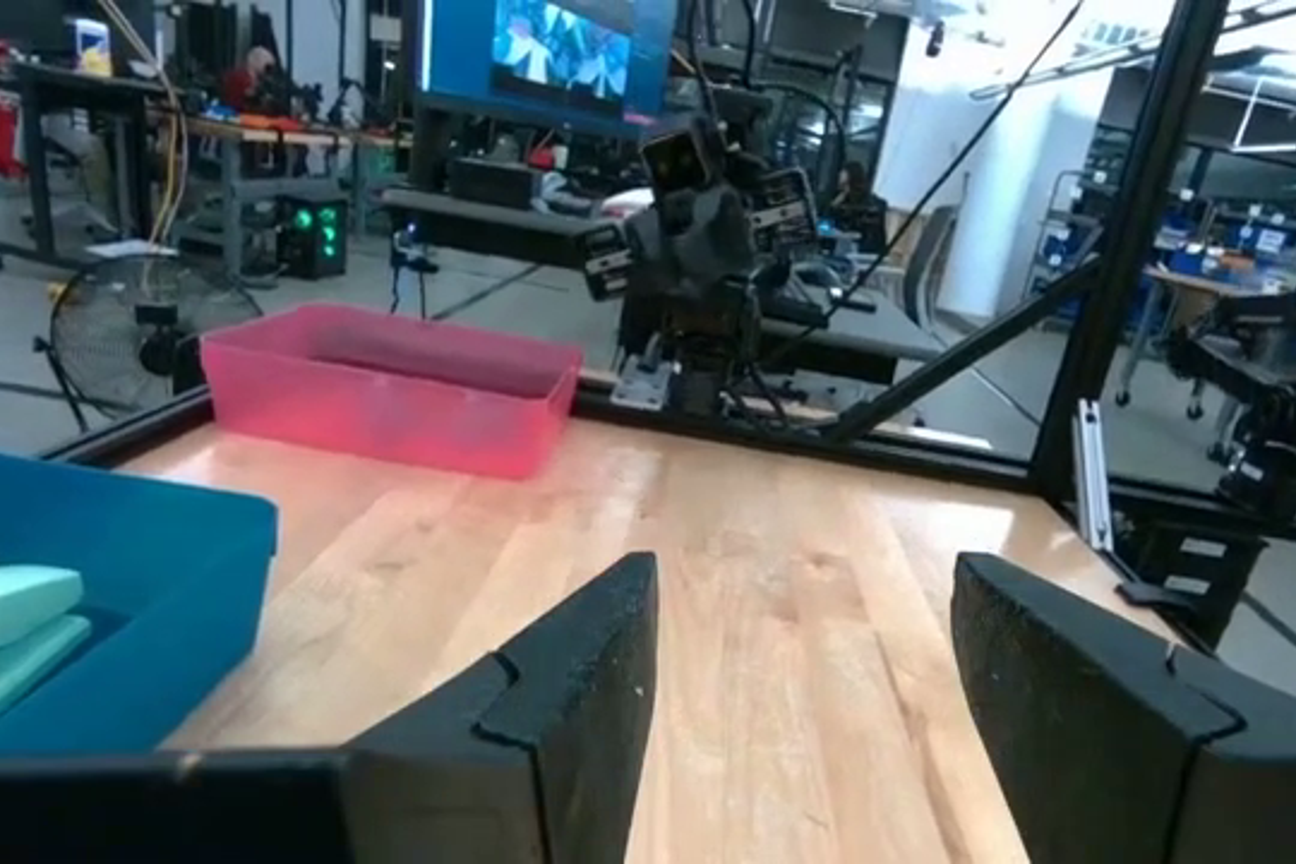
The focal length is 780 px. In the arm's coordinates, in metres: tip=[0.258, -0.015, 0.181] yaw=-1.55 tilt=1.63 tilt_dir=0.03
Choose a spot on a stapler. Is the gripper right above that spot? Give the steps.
Stapler: pixel (18, 634)
Spot straight below the gripper: below the picture
Offset right in the picture ≈ -0.262 m
Offset up in the picture ≈ 0.164 m
Picture right, in the arm's axes = (cos(yaw), sin(yaw)) = (cos(-1.55), sin(-1.55)) = (0.021, -1.000)
Picture up, in the arm's axes = (-sin(yaw), cos(yaw)) = (1.000, 0.021)
Move = offset right * picture right + offset up * picture up = -0.262 * (0.021, -1.000) + 0.164 * (1.000, 0.021) = (0.158, 0.265) m
Target = tip + move = (0.258, -0.015) + (0.158, 0.265) = (0.416, 0.250) m
Length of the move = sqrt(0.158^2 + 0.265^2) = 0.309 m
Lined up (within 0.02 m)? 0.309 >= 0.02, so no
